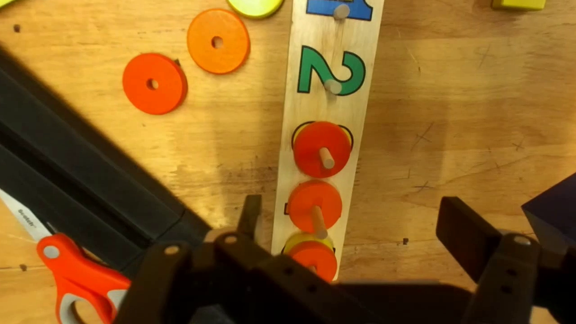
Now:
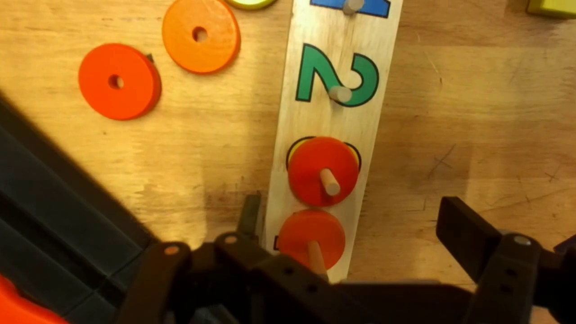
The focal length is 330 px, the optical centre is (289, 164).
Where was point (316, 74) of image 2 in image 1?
[313, 70]
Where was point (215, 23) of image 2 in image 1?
[229, 32]
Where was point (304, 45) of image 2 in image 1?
[302, 47]
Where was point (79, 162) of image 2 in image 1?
[125, 149]
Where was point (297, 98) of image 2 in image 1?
[298, 90]
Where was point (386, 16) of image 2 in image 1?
[369, 19]
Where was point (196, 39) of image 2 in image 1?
[214, 46]
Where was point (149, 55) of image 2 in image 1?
[176, 60]
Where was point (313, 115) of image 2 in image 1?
[312, 104]
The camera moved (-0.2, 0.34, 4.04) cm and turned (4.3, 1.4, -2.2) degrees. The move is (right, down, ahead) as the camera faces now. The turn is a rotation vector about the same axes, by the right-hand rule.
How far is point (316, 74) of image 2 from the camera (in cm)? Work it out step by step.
Same point in image 1: (313, 70)
Lens distortion: small
Without the rotation = (313, 70) rotated by (-4.3, -1.4, 2.2) degrees = (308, 97)
Parallax in y = 97 - 74 = 23 px
Pixels from centre = 97 - 164 = -67 px
Depth = (focal length * move down - pixels from centre * move ahead) / parallax = (330 * 0.34 - (-67) * 4.04) / 23 = (112.2 - (-270.68)) / 23 = 382.88 / 23 = 16.6 cm
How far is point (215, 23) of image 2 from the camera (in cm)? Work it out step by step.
Same point in image 1: (229, 32)
Lens distortion: small
Without the rotation = (229, 32) rotated by (-4.3, -1.4, 2.2) degrees = (227, 57)
Parallax in y = 57 - 23 = 34 px
Pixels from centre = 57 - 164 = -107 px
Depth = (focal length * move down - pixels from centre * move ahead) / parallax = (330 * 0.34 - (-107) * 4.04) / 34 = (112.2 - (-432.28)) / 34 = 544.48 / 34 = 16.0 cm
